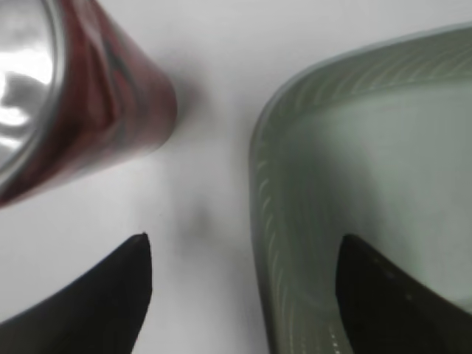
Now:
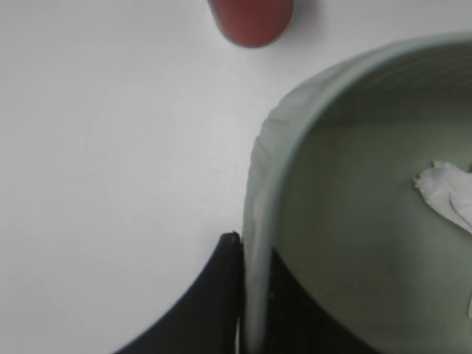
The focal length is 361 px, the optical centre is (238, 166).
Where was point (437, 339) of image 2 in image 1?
out of view
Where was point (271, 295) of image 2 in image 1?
on the gripper
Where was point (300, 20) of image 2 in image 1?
[192, 116]
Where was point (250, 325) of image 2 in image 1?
on the gripper
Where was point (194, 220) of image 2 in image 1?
out of view
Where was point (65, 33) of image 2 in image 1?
out of view
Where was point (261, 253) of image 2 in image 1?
on the gripper
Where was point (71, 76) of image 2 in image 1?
out of view
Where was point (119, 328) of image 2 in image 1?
out of view
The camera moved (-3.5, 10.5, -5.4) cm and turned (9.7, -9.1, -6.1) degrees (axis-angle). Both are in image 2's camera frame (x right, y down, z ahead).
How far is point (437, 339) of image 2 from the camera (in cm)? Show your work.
Match in image 1: out of view, so can't triangulate
Estimated depth ≈ 17.9 cm
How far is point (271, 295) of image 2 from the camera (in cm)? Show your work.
Match in image 1: it moves with the camera, so can't triangulate
Estimated depth ≈ 8.2 cm
